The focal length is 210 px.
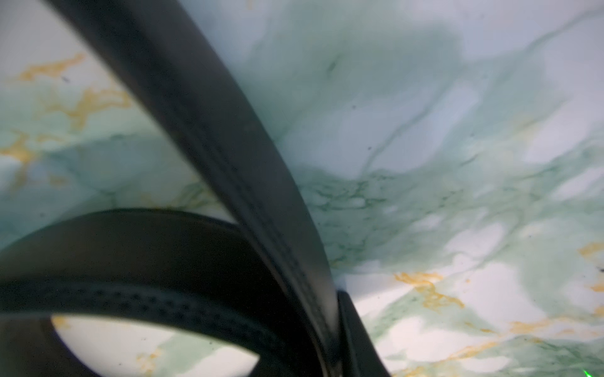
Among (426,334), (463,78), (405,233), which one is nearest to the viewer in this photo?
(463,78)

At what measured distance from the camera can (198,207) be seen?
0.074 m

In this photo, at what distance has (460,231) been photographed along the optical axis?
8.2 cm

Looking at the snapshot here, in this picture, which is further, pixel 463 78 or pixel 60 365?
pixel 60 365

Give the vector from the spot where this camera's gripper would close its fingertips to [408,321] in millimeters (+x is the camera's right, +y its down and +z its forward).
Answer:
(47, 12, 9)

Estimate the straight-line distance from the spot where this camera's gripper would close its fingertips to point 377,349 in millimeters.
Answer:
51

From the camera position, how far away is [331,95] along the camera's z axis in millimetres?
60

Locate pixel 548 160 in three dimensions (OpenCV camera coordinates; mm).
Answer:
(79, -8, 71)

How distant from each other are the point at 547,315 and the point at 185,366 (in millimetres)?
192

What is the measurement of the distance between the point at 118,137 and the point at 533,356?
0.732 ft

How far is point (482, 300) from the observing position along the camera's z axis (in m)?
0.100

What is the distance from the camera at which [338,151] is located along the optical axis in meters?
0.067

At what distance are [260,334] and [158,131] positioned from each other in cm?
6.5

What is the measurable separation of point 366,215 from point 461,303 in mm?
70

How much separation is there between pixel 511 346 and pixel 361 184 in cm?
13.3

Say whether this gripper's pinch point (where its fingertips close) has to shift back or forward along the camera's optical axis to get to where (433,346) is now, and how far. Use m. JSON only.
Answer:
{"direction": "forward", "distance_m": 0.020}

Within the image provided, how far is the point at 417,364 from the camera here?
122 mm

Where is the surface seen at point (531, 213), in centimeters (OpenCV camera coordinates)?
(8.3, 1.0, 8.0)

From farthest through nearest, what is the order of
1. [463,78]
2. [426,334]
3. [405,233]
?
[426,334]
[405,233]
[463,78]

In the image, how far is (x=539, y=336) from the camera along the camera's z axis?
0.114m

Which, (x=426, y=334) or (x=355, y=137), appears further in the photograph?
(x=426, y=334)

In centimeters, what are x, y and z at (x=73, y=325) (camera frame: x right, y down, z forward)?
(-11.2, 6.2, 9.9)

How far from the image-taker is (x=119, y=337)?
4.08 inches

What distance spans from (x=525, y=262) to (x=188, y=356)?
168 millimetres

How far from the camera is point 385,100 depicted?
0.061 metres

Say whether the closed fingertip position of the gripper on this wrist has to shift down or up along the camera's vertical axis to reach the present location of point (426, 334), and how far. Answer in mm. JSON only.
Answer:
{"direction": "down", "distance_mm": 22}

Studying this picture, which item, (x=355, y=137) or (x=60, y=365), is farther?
(x=60, y=365)
